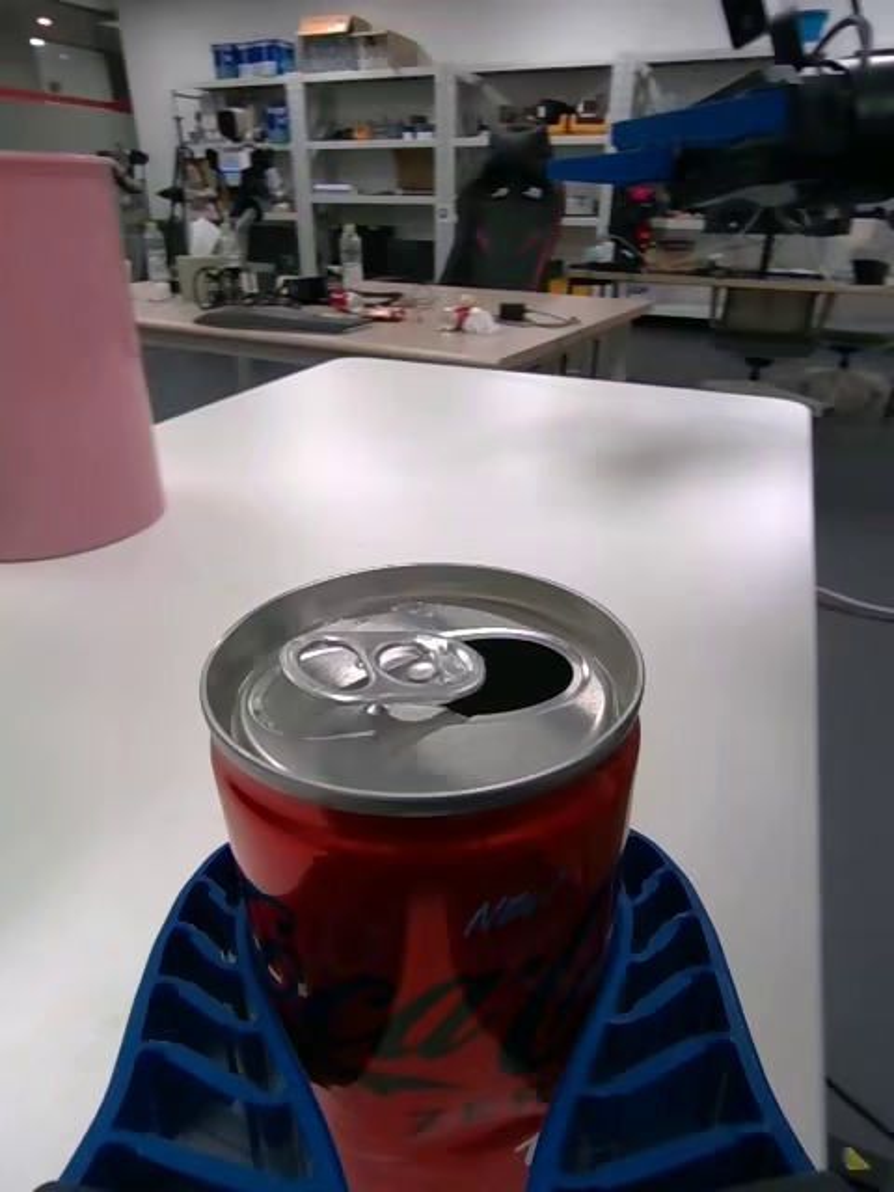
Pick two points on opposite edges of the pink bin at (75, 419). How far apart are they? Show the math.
True size: about 22.6 cm
Opposite edges: (81, 157), (81, 550)
Apparent size = 550 - 157 = 393 px
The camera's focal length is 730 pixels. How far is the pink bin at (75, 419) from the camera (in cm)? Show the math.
Depth = focal length * true size / apparent size = 730 * 22.6 / 393 = 42.0 cm
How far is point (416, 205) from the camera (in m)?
6.571
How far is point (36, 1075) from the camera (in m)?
0.192
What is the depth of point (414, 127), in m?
6.201
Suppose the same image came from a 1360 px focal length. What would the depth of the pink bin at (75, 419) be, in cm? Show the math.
Depth = focal length * true size / apparent size = 1360 * 22.6 / 393 = 78.2 cm
